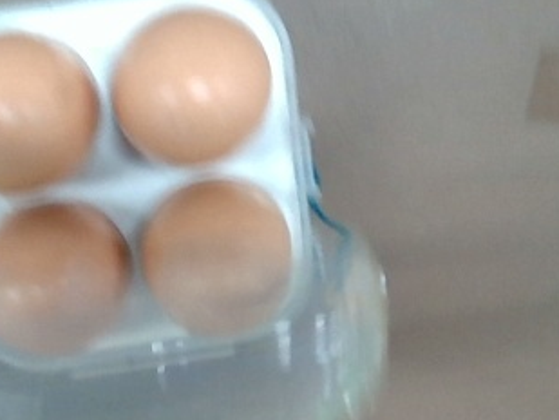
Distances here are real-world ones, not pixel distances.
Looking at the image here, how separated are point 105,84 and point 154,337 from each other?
0.072m

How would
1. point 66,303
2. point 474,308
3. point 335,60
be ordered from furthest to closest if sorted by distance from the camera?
point 474,308 > point 335,60 > point 66,303

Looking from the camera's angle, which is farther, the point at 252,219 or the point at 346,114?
the point at 346,114

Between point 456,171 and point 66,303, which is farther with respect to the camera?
point 456,171

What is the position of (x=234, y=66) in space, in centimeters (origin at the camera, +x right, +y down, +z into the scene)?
(-1.1, -3.5, 17.5)

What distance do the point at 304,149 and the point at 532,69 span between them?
0.260 feet

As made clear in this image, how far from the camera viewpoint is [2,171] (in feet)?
0.580

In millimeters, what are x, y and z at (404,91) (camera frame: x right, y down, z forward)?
(40, -38, 232)

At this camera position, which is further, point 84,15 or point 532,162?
point 532,162

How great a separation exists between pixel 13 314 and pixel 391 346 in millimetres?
134

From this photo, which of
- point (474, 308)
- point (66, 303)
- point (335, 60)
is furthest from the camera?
point (474, 308)

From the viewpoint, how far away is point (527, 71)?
23.7 cm

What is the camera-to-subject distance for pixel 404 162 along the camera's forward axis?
23.8 centimetres

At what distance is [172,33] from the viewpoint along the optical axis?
0.177 meters

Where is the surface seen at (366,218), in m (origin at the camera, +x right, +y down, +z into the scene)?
(0.029, 0.003, 0.241)

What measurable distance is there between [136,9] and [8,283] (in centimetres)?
8.0

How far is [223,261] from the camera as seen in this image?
0.605 feet

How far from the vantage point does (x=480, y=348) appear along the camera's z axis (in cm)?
26.0

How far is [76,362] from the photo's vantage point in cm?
19.8

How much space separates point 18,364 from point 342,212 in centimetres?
11.5

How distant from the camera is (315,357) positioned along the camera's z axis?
8.55 inches

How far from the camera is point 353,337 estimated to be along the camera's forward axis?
24.0 centimetres

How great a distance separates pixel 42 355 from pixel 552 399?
0.622 feet
